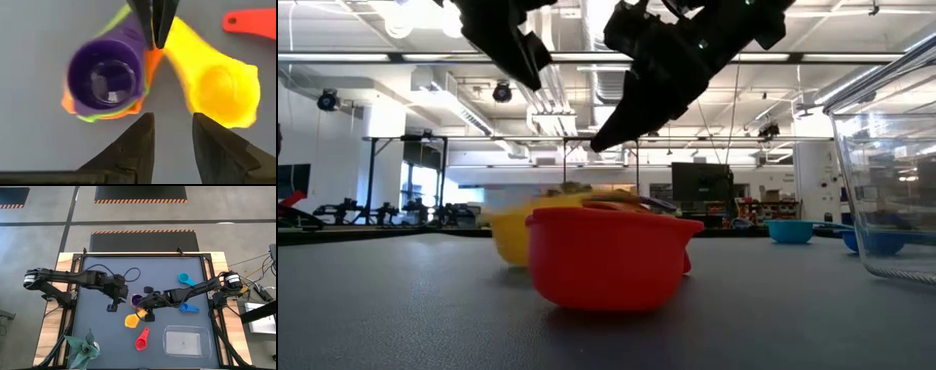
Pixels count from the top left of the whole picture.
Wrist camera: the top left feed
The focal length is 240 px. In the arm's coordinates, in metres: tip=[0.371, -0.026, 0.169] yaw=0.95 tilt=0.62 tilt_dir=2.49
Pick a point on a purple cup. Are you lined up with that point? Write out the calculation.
Purple cup: at (103, 79)
Spot straight below the gripper: (158, 137)
Error right in the picture ≈ -0.060 m
Error up in the picture ≈ 0.060 m
Picture right, in the arm's axes = (cos(yaw), sin(yaw)) = (cos(0.95), sin(0.95)) = (0.582, 0.813)
Picture up, in the arm's axes = (-sin(yaw), cos(yaw)) = (-0.813, 0.582)
Move = error right * picture right + error up * picture up = -0.060 * (0.582, 0.813) + 0.060 * (-0.813, 0.582) = (-0.084, -0.014) m
Target = tip + move = (0.371, -0.026) + (-0.084, -0.014) = (0.287, -0.040) m
Length of the move = sqrt((-0.084)^2 + (-0.014)^2) = 0.085 m
Lined up (within 0.02 m)? 0.085 >= 0.02, so no
